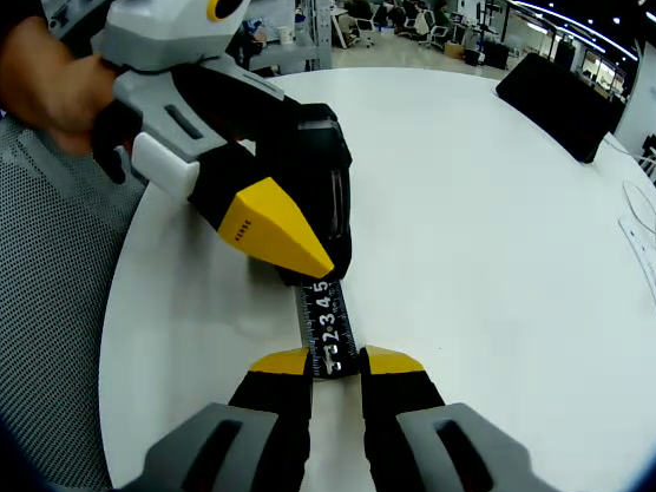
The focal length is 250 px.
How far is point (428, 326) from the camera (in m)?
0.127
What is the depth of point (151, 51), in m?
0.071
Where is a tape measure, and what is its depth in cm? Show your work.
Pixel: (323, 317)
Endpoints: (302, 335), (349, 323)
Size in the image = sqrt((349 - 302)^2 + (335 - 323)^2) = 49 px
Real size: about 2.4 cm
Depth = focal length * real size / size in the image = 250 * 2.4 / 49 = 12.2 cm
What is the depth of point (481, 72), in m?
2.777
